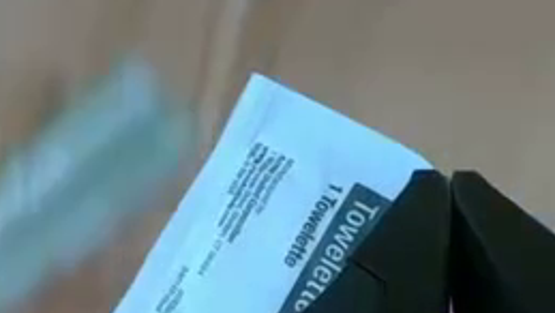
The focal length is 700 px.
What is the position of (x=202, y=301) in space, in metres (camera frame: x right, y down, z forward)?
(-0.012, 0.024, 0.122)

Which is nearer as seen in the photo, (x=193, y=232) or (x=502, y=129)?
(x=193, y=232)

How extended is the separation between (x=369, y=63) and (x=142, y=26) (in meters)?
0.07

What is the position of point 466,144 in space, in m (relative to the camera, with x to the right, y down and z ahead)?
(0.056, -0.003, 0.201)

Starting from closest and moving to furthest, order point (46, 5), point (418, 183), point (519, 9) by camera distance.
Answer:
point (418, 183) < point (519, 9) < point (46, 5)

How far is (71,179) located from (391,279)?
0.555 ft

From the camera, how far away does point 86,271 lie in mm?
233

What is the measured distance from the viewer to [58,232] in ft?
0.75

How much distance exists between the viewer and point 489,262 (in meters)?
0.07

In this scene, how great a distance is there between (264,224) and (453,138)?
99mm

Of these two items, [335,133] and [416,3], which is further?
[416,3]

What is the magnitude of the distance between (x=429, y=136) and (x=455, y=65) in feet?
0.07

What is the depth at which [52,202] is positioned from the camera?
0.23 m

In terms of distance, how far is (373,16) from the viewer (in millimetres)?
193

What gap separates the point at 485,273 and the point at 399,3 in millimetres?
128

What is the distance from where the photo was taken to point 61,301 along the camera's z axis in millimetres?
237

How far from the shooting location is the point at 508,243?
7.7cm

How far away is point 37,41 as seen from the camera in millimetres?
210

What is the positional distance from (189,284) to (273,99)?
34 mm

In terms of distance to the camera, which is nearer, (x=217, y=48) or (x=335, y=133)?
(x=335, y=133)

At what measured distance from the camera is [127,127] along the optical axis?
0.21 m

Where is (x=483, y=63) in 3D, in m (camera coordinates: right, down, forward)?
(0.059, -0.027, 0.193)

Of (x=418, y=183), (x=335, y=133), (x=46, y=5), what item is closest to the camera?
(x=418, y=183)
